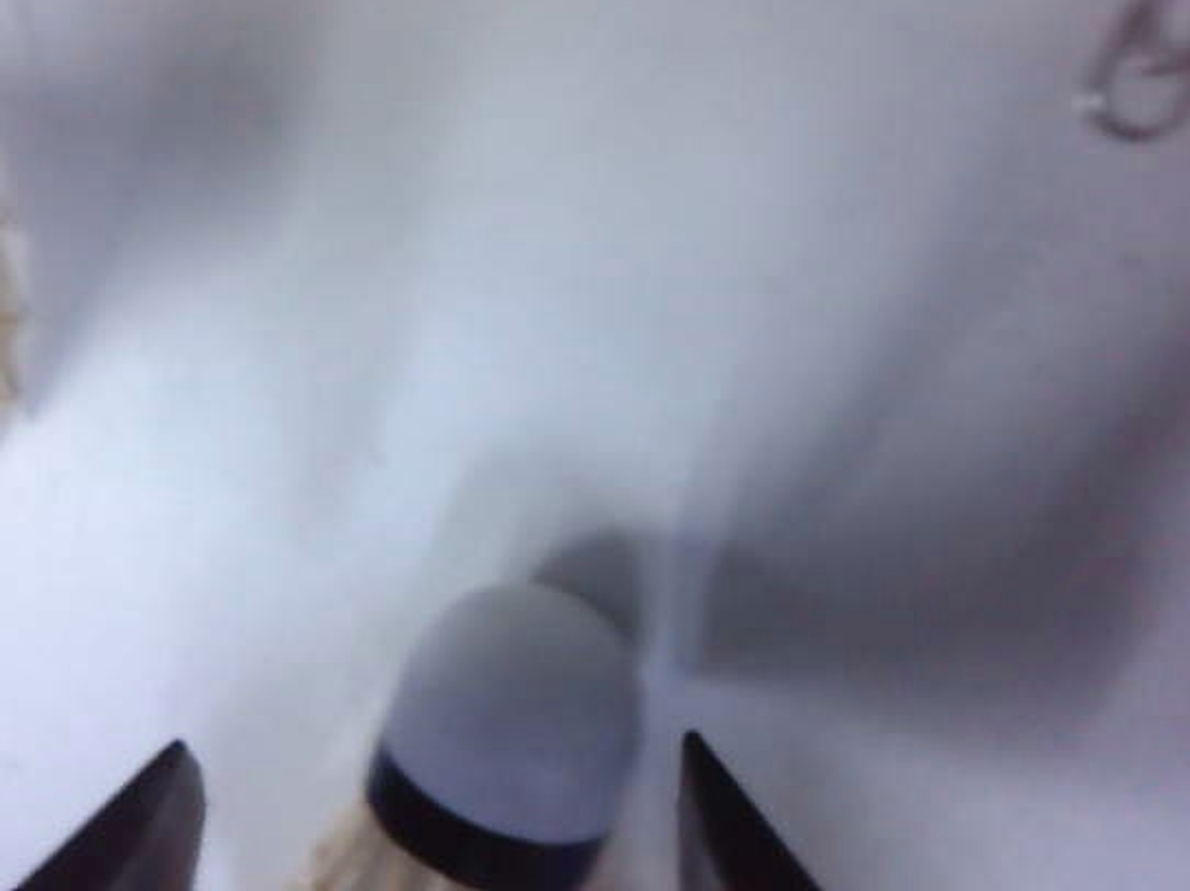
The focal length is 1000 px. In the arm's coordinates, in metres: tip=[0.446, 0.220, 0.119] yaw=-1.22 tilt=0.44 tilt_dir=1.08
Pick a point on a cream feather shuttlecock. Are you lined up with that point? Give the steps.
Cream feather shuttlecock: at (510, 736)
Spot straight below the gripper: (491, 686)
Error right in the image ≈ 0.003 m
Error up in the image ≈ -0.004 m
Image right, in the arm's axes = (cos(yaw), sin(yaw)) = (cos(-1.22), sin(-1.22)) = (0.344, -0.939)
Image up, in the arm's axes = (-sin(yaw), cos(yaw)) = (0.939, 0.344)
Move = error right * image right + error up * image up = 0.003 * (0.344, -0.939) + (-0.004) * (0.939, 0.344) = (-0.003, -0.004) m
Target = tip + move = (0.446, 0.220) + (-0.003, -0.004) = (0.443, 0.216) m
Distance to move = sqrt((-0.003)^2 + (-0.004)^2) = 0.005 m
Lined up (within 0.02 m)? 0.005 < 0.02, so yes
